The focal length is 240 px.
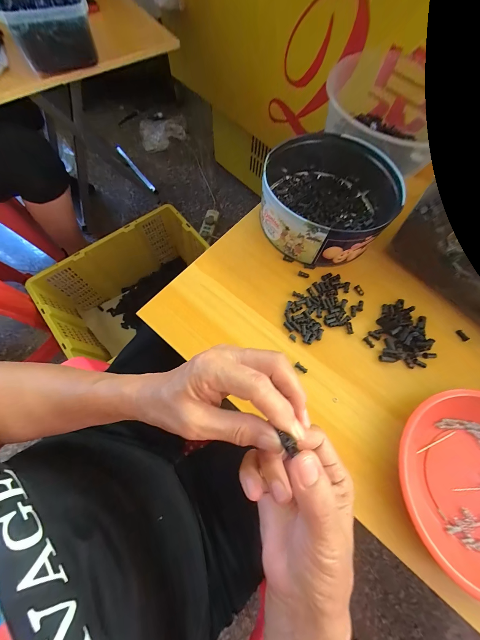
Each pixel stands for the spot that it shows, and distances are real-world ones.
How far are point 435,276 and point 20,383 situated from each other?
525mm

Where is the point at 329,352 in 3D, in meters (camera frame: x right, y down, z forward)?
(0.121, 0.044, 0.322)

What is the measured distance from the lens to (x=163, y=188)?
1.123 meters

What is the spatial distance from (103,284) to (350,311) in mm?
795

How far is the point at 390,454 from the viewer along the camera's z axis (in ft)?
0.940

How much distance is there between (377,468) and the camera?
284 mm

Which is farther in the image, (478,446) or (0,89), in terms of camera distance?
(0,89)

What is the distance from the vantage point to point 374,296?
348 mm

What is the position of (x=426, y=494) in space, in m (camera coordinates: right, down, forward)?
(0.211, 0.198, 0.269)

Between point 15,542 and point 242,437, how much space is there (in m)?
0.160

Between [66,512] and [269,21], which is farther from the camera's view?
[269,21]

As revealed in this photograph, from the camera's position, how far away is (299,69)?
0.566 metres

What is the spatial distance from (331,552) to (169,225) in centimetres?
84.2

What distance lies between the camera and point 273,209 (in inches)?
12.91

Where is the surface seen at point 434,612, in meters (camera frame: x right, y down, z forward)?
(0.512, 0.769, 0.626)

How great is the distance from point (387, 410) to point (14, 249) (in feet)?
4.760

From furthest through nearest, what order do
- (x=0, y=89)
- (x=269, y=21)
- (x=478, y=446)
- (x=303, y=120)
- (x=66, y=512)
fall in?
(x=269, y=21)
(x=303, y=120)
(x=0, y=89)
(x=478, y=446)
(x=66, y=512)

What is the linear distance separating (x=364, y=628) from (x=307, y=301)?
898mm

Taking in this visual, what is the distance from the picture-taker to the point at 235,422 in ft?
0.548

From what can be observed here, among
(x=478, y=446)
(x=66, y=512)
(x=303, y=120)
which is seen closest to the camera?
(x=66, y=512)

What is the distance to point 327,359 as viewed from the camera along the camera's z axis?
318mm

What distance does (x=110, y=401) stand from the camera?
0.719 ft
